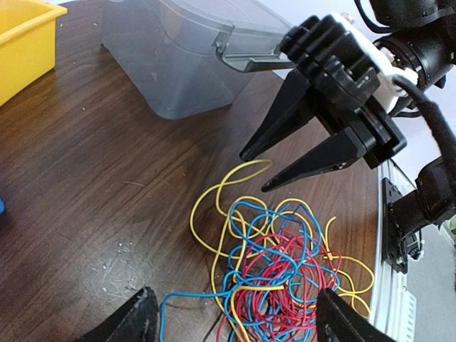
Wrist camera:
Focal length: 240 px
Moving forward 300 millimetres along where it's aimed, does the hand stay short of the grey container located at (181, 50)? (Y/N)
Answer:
N.
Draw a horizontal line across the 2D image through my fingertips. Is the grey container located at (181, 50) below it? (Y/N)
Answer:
N.
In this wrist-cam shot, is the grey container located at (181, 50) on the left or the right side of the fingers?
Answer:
Left.
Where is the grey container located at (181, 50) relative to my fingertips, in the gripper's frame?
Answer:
Left 47 millimetres, then up 111 millimetres, then forward 143 millimetres.
